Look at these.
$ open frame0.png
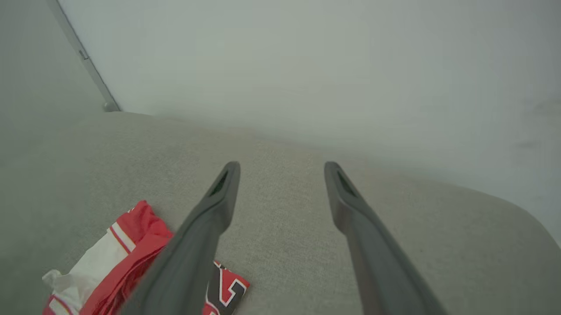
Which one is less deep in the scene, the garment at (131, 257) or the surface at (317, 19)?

garment at (131, 257)

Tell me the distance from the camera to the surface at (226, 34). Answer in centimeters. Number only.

54.3

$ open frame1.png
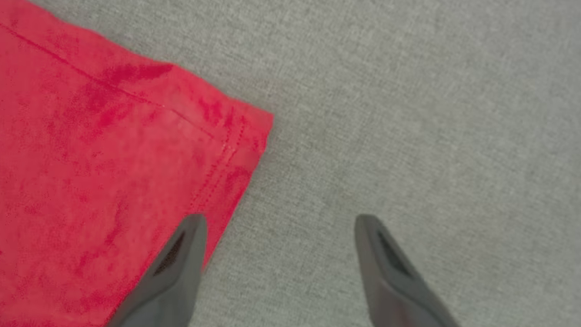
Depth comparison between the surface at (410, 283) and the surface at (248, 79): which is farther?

surface at (248, 79)

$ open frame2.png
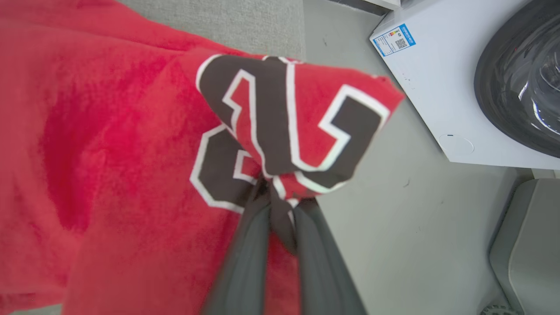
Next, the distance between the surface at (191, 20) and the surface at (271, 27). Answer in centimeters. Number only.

6.5

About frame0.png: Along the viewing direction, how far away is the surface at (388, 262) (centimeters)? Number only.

6.1

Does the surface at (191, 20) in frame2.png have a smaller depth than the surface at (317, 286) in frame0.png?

Yes

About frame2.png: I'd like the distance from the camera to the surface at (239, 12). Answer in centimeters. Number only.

17.1

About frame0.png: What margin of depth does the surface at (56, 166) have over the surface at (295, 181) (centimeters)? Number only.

6.0

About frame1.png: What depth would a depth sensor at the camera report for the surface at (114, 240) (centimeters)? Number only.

15.4

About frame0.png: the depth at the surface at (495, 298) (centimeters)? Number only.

24.5

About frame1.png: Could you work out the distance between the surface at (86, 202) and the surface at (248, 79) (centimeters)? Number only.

8.6

